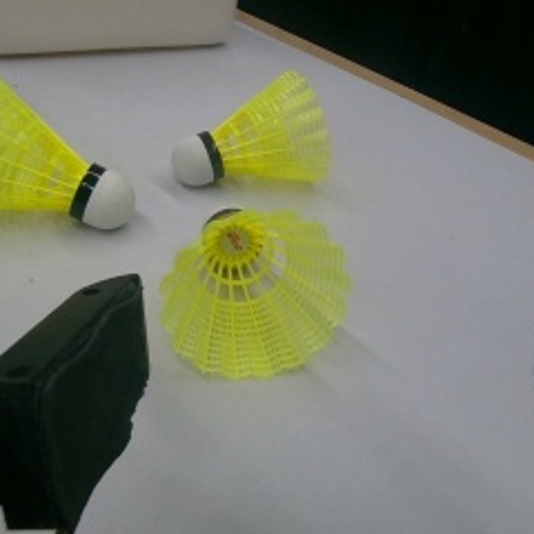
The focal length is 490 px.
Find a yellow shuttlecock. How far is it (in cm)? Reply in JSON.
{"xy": [256, 283], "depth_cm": 20.6}
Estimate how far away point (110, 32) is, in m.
0.38
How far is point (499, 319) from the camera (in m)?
0.23
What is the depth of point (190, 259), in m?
0.16
